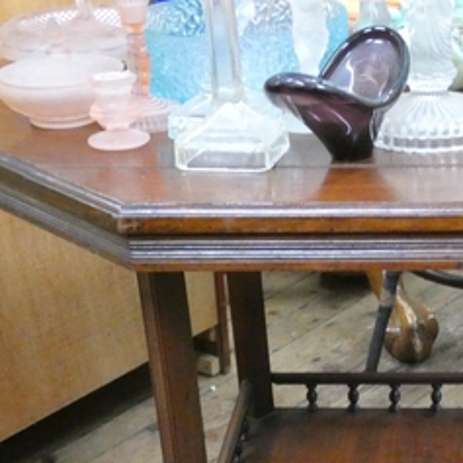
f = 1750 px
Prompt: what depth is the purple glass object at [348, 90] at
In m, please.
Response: 1.5 m

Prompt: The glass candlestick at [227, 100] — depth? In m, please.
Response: 1.6 m

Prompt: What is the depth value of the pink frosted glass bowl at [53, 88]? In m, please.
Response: 1.6 m

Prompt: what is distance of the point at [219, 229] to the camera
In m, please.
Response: 1.5 m

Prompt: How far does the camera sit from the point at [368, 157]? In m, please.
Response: 1.6 m

